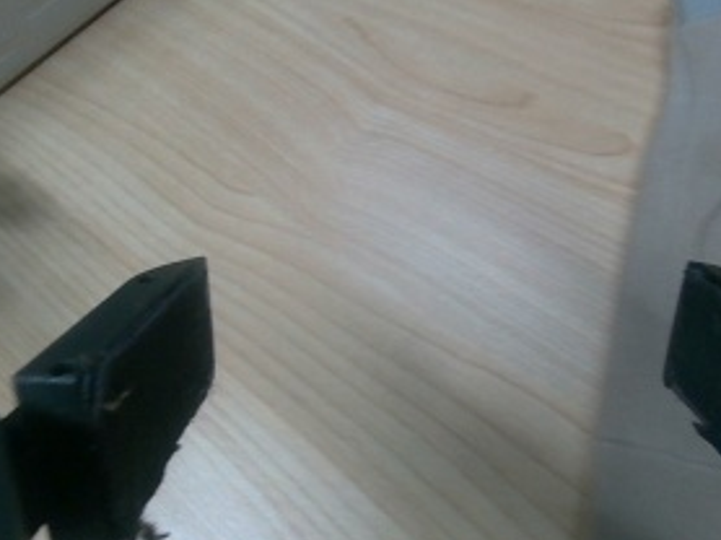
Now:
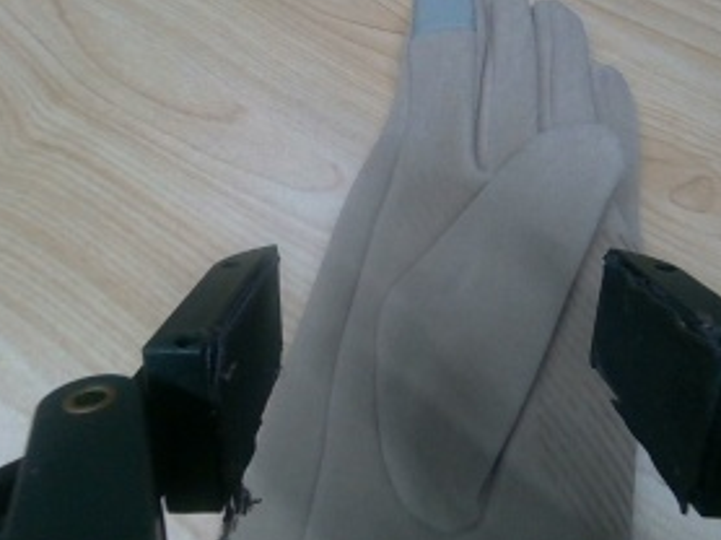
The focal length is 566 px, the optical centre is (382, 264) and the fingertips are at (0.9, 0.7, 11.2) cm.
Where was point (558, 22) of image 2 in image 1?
out of view
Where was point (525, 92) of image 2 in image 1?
out of view
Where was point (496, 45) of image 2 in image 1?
out of view
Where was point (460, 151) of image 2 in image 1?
out of view
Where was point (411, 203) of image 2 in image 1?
[710, 156]
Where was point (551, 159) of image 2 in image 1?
out of view
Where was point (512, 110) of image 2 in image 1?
out of view
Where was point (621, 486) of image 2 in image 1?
out of view
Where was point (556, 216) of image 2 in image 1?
out of view
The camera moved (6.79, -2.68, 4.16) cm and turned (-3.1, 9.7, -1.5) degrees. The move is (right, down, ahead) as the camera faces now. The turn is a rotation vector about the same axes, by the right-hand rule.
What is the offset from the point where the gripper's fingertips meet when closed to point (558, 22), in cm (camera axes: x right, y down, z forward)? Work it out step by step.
Same point in image 1: out of view, so can't triangulate
Estimated depth ≈ 18.3 cm
Right of the camera = (x - centre x) · depth / focal length = (558 - 382) · 18.3 / 566 = 5.7 cm
Down from the camera = (y - centre y) · depth / focal length = (22 - 264) · 18.3 / 566 = -7.8 cm
Offset = (right, down, depth) - fingertips = (5.7, -7.8, 18.3) - (0.9, 0.7, 11.2) = (4.8, -8.5, 7.1) cm
Between the fingers? no
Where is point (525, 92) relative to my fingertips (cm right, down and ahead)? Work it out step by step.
Same point in image 1: out of view, so can't triangulate
Estimated depth ≈ 16.7 cm
Right of the camera = (x - centre x) · depth / focal length = (525 - 382) · 16.7 / 566 = 4.2 cm
Down from the camera = (y - centre y) · depth / focal length = (92 - 264) · 16.7 / 566 = -5.1 cm
Offset = (right, down, depth) - fingertips = (4.2, -5.1, 16.7) - (0.9, 0.7, 11.2) = (3.3, -5.8, 5.5) cm
Between the fingers? no
